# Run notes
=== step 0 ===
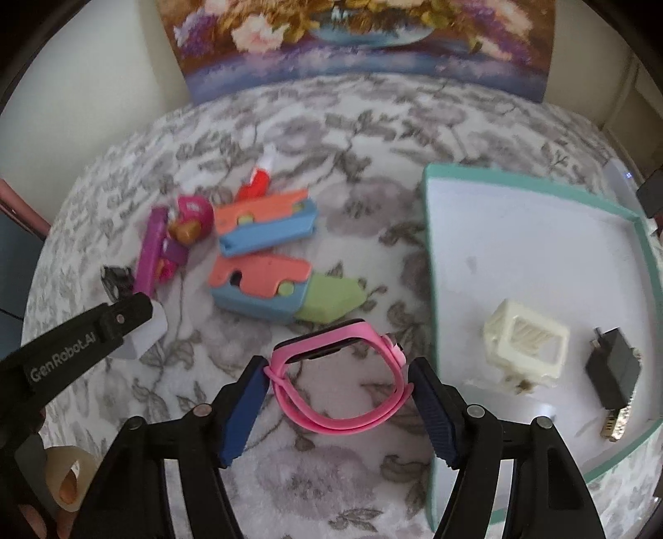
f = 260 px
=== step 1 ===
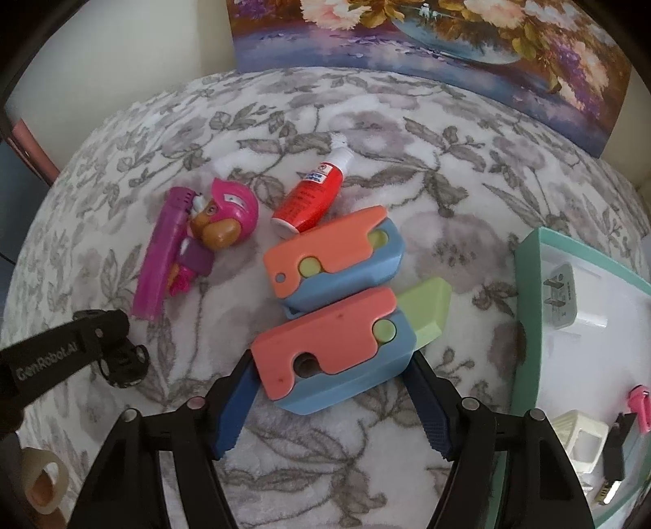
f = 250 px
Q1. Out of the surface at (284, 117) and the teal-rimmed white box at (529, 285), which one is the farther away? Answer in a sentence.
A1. That would be the surface at (284, 117).

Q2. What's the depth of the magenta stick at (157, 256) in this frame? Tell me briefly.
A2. 11.5 cm from the camera.

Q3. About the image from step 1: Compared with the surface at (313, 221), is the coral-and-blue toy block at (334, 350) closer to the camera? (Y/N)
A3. Y

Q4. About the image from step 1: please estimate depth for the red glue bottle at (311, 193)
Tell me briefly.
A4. Somewhere near 13.6 cm.

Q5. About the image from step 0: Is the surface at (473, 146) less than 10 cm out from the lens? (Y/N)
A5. N

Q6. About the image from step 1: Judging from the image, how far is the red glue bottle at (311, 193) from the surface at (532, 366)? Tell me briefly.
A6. Roughly 15.2 cm in a straight line.

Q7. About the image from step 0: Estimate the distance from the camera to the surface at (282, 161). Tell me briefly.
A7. Maybe 21.1 cm.

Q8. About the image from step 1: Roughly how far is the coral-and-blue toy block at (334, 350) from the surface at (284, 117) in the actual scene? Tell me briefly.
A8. ~21.2 cm

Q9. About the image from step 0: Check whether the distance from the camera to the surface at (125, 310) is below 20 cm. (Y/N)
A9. Y

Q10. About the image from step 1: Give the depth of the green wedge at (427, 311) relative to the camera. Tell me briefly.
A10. About 11.2 cm.

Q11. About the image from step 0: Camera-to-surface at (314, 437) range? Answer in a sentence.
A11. I'd say 13.6 cm.

